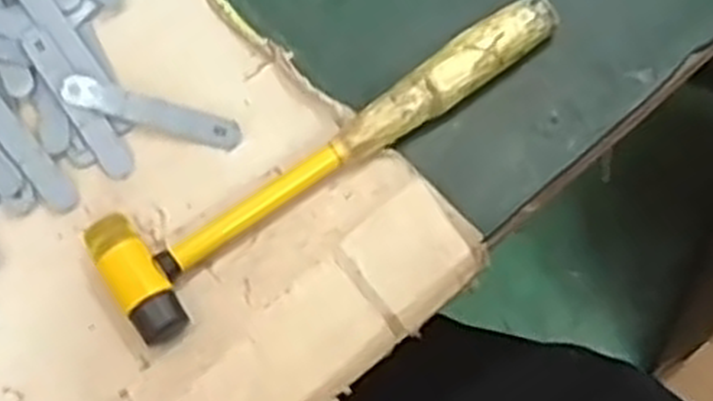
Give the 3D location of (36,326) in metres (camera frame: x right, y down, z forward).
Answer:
(-0.153, 0.060, 0.444)

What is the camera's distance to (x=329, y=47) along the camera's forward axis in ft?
1.650

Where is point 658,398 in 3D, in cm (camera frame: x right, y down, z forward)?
(19.2, 12.6, 60.2)

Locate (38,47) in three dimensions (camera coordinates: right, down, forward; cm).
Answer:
(-16.7, -8.1, 48.3)

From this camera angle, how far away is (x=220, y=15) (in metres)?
0.508

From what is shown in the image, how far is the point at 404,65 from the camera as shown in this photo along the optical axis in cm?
50.0

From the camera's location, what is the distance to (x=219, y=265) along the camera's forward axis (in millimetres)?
453

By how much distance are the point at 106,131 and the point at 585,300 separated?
2.900 feet

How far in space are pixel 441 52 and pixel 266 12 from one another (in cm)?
10.3

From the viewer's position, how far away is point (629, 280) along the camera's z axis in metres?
1.233

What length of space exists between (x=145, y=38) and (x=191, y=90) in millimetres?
43

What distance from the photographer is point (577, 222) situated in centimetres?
127.4

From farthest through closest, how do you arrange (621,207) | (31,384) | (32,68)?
(621,207)
(32,68)
(31,384)

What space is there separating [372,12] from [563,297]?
801 millimetres

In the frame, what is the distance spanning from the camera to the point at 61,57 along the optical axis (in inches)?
19.08

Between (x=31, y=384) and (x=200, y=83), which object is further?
(x=200, y=83)

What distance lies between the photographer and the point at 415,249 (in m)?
0.457

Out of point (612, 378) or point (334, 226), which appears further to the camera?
point (612, 378)

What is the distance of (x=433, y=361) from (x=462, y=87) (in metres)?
0.238

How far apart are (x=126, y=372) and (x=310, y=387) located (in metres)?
0.086

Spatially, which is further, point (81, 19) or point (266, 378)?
point (81, 19)

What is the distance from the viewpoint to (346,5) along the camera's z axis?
0.514m

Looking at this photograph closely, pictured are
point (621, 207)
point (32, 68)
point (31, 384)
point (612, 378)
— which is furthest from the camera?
point (621, 207)
